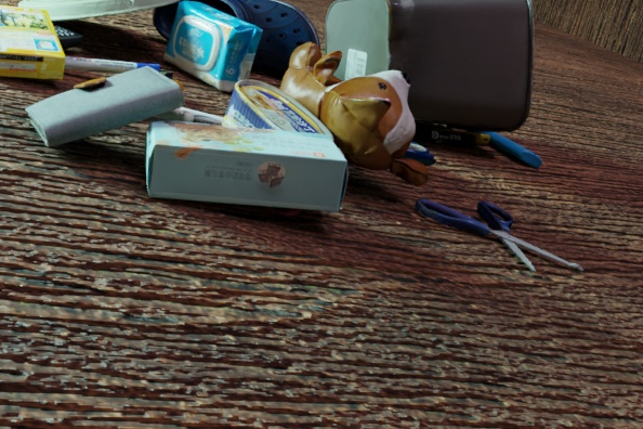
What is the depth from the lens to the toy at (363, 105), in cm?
106.8
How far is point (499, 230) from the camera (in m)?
0.99
